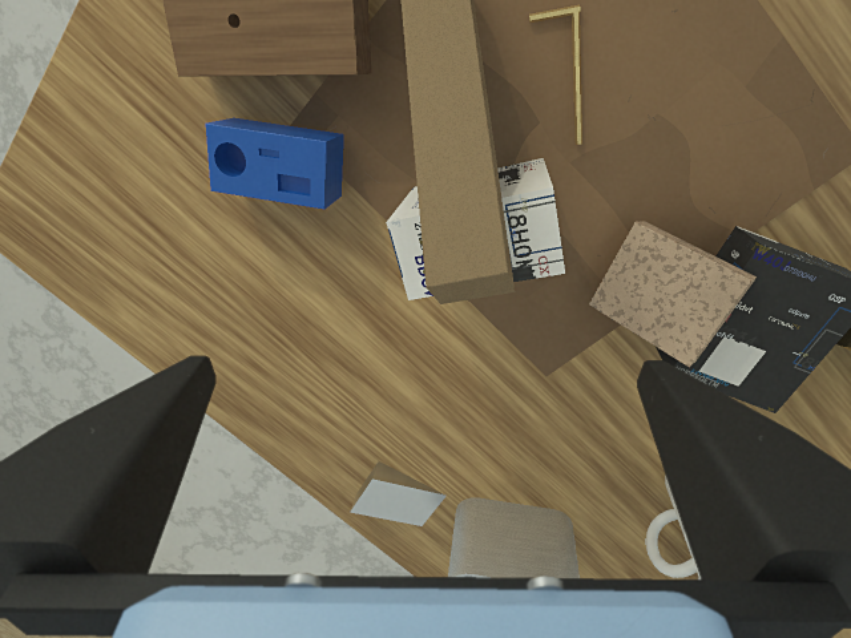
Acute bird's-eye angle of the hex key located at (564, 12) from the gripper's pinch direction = 81°
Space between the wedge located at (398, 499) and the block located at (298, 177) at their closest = 27.7 centimeters
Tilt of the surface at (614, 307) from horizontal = 34°
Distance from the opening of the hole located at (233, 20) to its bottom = 0.7 centimeters
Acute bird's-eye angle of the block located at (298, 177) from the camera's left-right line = 7°
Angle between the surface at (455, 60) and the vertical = 48°
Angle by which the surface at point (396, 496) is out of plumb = 72°
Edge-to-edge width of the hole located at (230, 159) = 2.4 centimeters
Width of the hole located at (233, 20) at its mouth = 0.8 centimeters
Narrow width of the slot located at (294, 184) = 1.3 centimeters
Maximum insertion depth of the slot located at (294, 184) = 0.6 centimeters
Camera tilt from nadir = 28°
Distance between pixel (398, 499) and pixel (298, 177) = 34.0 centimeters
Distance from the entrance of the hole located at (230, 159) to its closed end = 1.7 centimeters
